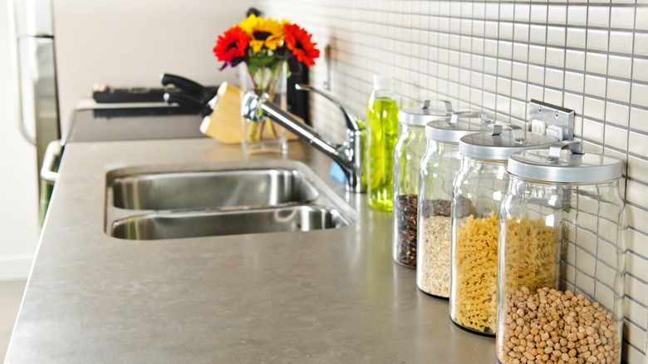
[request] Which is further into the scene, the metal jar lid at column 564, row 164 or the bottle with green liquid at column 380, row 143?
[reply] The bottle with green liquid
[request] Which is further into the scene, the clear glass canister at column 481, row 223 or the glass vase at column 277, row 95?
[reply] The glass vase
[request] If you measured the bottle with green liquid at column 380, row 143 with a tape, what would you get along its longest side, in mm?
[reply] 257 mm
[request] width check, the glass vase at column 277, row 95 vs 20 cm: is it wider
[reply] Nope
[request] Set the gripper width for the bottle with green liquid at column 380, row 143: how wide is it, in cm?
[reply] 5.7 cm
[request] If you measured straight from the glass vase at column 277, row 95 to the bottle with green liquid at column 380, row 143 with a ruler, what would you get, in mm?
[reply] 624 mm
